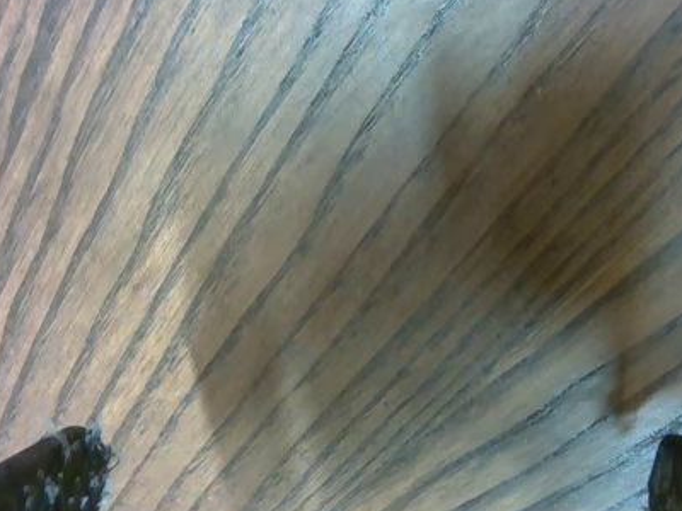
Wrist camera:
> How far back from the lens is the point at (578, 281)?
Maybe 3.9 inches.
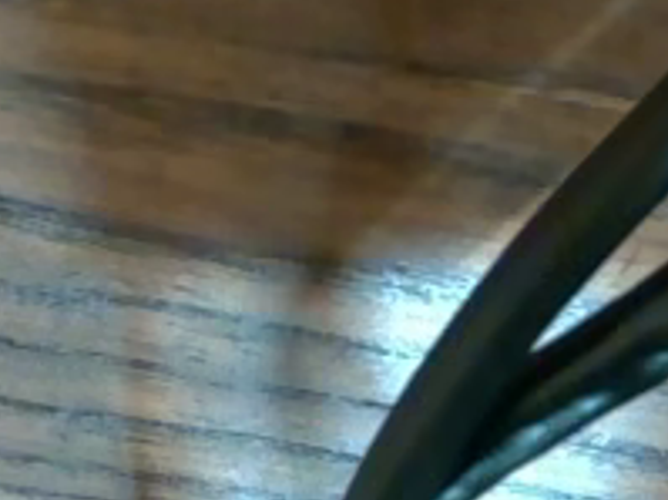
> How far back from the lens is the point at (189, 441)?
Maybe 3.3 inches.
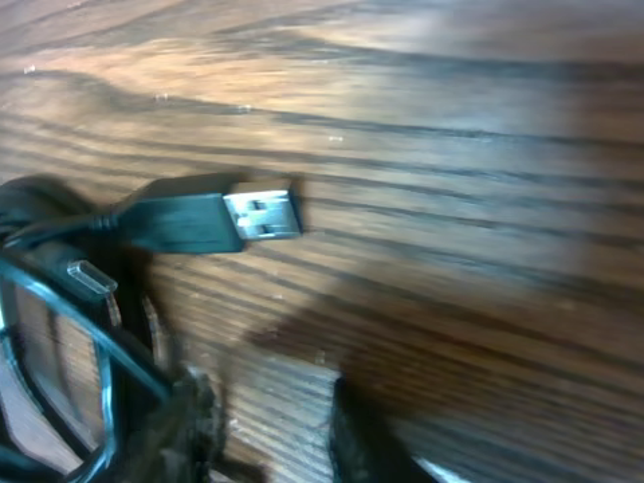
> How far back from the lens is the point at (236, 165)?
Maybe 3.7 inches.
